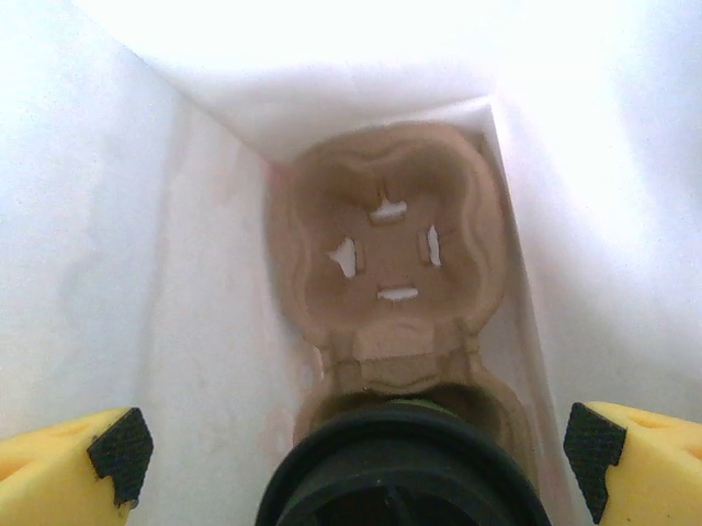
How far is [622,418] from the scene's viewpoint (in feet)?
0.27

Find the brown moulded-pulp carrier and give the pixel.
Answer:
[384,247]

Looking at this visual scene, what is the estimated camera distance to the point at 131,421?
87mm

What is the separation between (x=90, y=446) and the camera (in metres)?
0.07

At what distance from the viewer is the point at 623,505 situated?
0.251 ft

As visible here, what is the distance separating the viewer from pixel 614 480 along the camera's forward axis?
3.10 inches

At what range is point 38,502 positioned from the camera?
62 mm

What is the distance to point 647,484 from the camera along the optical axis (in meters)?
0.07

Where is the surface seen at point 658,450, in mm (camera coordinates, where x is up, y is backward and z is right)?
(-30, -68, 49)

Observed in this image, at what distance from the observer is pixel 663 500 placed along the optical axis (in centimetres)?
6.7

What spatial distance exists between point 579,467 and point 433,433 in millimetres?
40

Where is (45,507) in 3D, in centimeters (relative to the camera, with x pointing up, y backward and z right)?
(-3.7, -6.4, -4.6)

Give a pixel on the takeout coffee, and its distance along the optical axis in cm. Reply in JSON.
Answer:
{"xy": [402, 476], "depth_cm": 11.0}
